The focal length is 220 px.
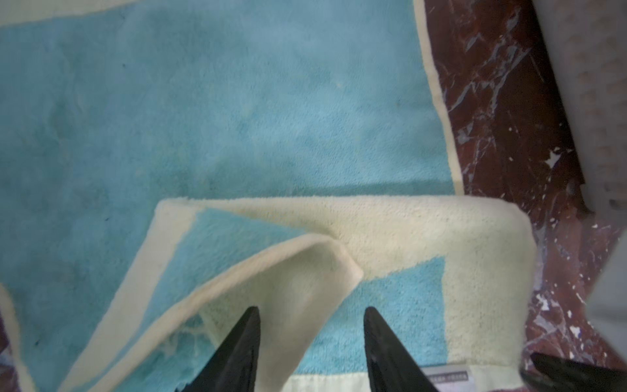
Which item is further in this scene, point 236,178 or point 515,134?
point 515,134

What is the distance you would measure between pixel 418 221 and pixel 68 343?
18.9cm

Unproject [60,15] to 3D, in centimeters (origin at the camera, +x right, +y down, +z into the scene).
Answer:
(-12.9, -8.6, 11.2)

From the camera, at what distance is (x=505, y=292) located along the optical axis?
4.87 inches

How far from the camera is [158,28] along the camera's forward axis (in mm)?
118

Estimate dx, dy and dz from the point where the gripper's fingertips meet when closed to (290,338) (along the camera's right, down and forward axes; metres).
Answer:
(-0.010, 0.016, 0.016)

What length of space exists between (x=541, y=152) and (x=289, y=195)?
17.4 centimetres

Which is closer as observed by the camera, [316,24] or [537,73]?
[316,24]

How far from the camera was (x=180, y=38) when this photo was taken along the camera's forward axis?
0.392ft

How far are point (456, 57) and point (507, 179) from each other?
82mm

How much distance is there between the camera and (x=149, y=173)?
116 millimetres

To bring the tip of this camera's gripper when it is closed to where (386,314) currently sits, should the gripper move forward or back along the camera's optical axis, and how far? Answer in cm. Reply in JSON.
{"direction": "forward", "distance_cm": 3.0}

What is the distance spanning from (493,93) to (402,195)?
0.09 metres

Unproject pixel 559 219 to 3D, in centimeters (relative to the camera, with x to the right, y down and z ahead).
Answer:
(17.0, 1.5, 15.0)

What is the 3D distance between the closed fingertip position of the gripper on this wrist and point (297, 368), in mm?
43

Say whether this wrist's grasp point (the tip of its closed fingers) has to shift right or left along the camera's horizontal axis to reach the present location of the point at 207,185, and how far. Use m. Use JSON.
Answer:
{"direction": "left", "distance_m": 0.056}

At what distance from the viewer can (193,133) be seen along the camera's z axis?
4.67 inches

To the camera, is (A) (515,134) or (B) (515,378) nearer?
(B) (515,378)

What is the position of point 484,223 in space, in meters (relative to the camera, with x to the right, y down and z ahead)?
(0.093, 0.015, 0.119)

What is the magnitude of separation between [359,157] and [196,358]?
5.15 inches

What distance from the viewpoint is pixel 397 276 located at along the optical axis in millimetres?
124

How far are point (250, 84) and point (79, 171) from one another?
0.316ft

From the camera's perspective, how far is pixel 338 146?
0.13 meters

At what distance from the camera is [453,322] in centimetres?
12.6

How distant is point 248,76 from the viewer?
123 millimetres
